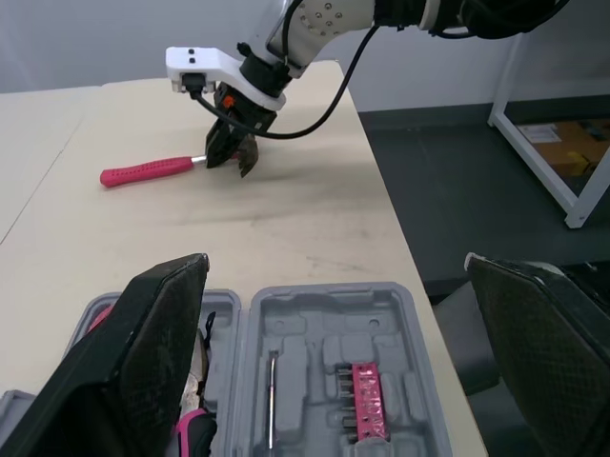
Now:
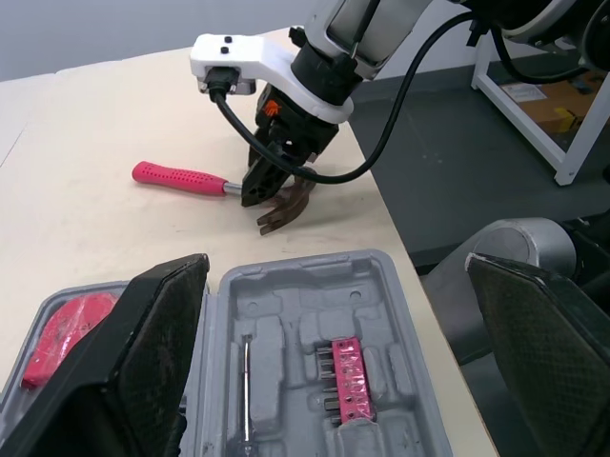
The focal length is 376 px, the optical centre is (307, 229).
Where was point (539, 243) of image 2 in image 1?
hidden
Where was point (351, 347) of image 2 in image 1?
[369, 371]
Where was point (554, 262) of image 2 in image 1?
hidden
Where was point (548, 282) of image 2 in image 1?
on the gripper
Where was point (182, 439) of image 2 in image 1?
[213, 441]
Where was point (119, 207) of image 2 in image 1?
[157, 219]
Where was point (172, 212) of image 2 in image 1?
[206, 229]
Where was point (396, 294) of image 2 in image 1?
[414, 326]
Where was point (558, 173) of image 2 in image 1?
[568, 216]
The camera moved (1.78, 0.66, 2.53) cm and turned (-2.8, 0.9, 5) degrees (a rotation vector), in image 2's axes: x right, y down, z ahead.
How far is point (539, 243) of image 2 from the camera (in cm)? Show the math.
In image 1: hidden, so can't triangulate
Estimated depth ≈ 32.3 cm
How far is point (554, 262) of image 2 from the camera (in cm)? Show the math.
In image 1: hidden, so can't triangulate
Estimated depth ≈ 31.7 cm
